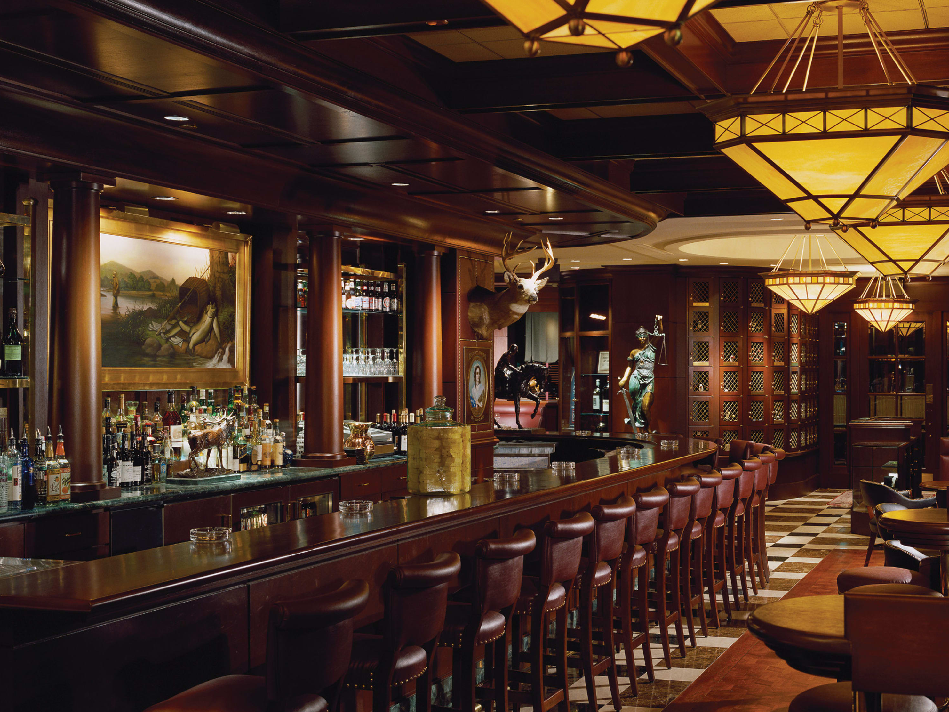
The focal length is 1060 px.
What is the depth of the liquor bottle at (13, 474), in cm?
499.2
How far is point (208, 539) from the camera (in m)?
3.54
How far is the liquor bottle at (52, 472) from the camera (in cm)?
505.1
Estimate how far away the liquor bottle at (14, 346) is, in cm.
536.7
